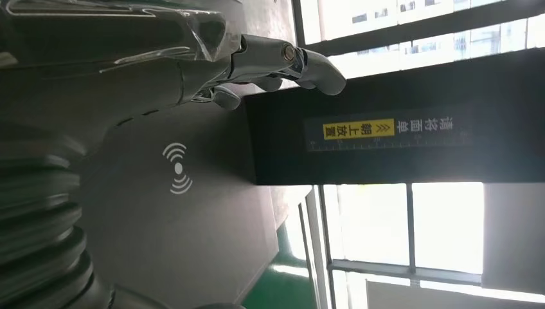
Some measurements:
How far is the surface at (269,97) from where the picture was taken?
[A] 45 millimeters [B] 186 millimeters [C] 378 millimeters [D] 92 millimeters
[C]
